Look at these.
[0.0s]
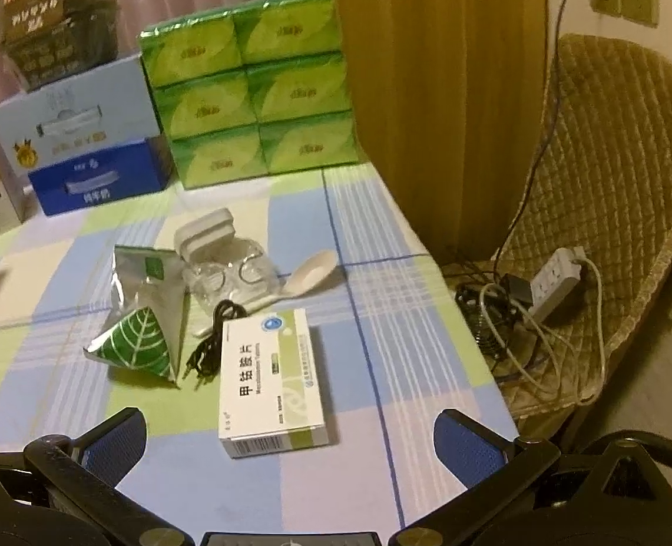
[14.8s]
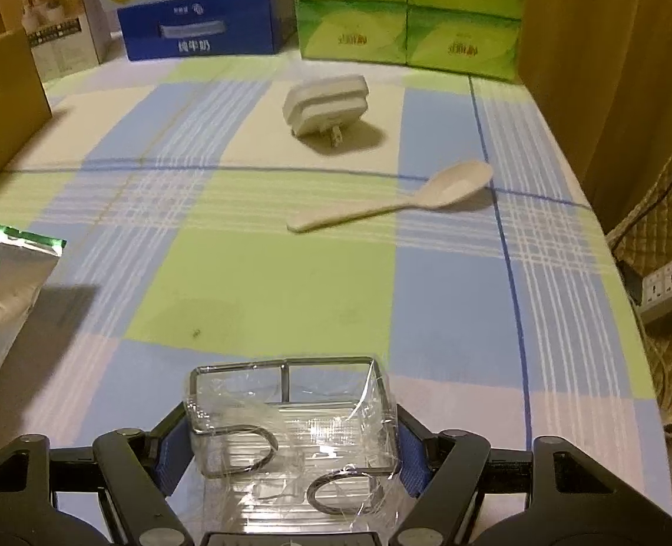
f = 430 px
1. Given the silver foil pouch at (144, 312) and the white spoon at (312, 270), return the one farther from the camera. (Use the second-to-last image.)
white spoon
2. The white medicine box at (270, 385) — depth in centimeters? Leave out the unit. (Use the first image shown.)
30.4
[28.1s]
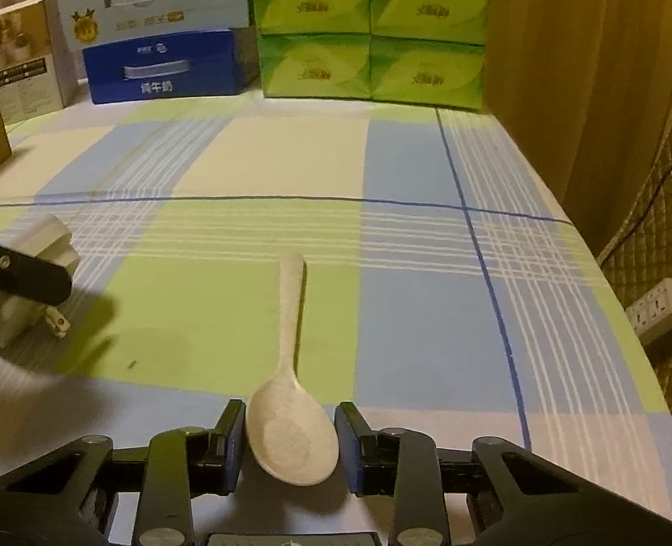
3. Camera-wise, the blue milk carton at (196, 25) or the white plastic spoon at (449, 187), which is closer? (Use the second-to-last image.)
white plastic spoon
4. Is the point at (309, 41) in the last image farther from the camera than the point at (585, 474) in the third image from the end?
Yes
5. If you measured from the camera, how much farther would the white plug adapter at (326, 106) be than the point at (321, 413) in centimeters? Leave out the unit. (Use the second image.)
19.5
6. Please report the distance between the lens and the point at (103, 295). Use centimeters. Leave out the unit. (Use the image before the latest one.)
25.1
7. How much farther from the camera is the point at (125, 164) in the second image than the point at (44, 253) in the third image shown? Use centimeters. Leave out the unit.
17.5
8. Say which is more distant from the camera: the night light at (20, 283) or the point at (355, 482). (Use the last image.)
night light at (20, 283)
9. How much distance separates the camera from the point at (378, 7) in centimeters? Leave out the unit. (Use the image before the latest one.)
44.0
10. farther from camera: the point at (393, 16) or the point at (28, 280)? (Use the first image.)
point at (393, 16)
